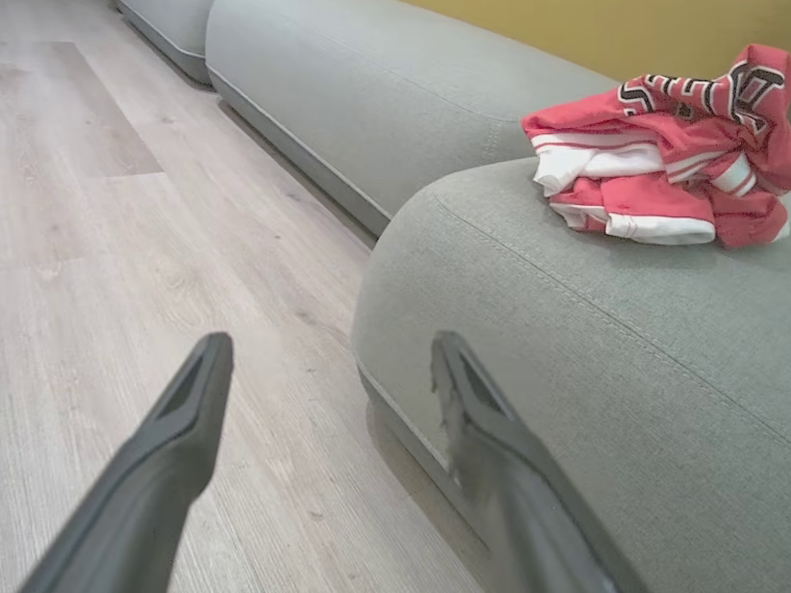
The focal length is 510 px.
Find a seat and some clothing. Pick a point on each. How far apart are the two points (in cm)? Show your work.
Seat: at (723, 396), depth ≈ 32.4 cm
Clothing: at (672, 147), depth ≈ 39.0 cm
Offset in the image plane ≈ 18.1 cm
Depth offset = 39.0 − 32.4 = 6.6 cm
Distance = √(offset in the image plane² + depth offset²) = √(18.1² + 6.6²) = 19.3 cm
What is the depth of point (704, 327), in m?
0.355
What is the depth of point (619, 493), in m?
0.357
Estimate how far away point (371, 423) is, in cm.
69.2
